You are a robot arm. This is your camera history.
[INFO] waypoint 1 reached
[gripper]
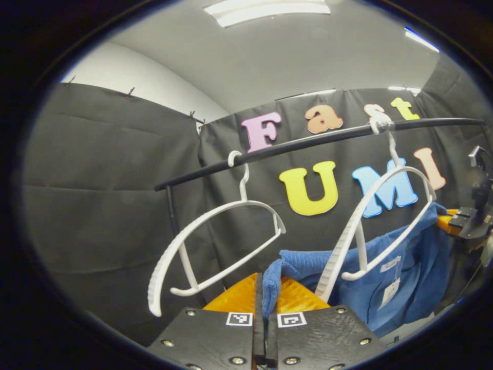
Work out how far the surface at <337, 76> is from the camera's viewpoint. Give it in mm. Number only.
1666
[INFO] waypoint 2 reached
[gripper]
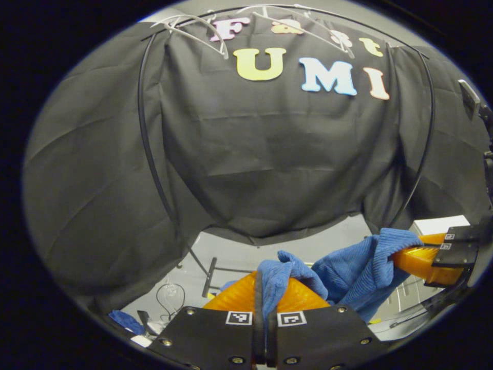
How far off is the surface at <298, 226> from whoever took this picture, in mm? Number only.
1171
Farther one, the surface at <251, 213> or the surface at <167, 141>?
surface at <251, 213>
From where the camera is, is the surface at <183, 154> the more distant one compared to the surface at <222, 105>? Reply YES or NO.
YES
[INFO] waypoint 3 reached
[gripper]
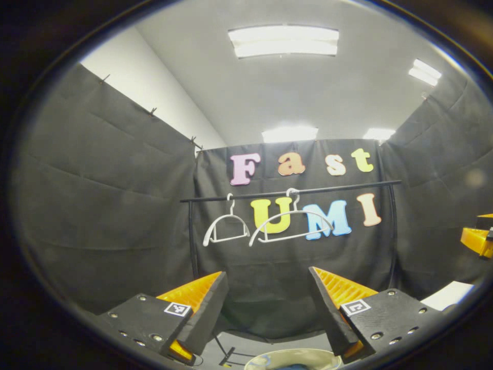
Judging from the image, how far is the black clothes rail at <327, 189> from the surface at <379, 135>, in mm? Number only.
3006
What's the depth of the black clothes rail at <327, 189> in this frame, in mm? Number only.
563
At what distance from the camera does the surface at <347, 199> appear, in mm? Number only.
1094
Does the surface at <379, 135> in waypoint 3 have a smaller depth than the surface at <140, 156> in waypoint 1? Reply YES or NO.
NO
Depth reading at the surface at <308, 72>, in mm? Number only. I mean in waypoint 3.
1618
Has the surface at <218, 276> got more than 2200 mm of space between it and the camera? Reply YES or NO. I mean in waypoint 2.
NO
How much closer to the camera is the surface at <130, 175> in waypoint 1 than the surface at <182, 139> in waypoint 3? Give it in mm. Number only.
787
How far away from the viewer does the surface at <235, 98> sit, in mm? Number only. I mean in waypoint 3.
2322
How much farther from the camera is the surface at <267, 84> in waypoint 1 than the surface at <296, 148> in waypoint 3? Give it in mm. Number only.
628
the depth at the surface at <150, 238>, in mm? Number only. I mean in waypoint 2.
833
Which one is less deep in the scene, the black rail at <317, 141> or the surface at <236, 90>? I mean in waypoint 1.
black rail at <317, 141>
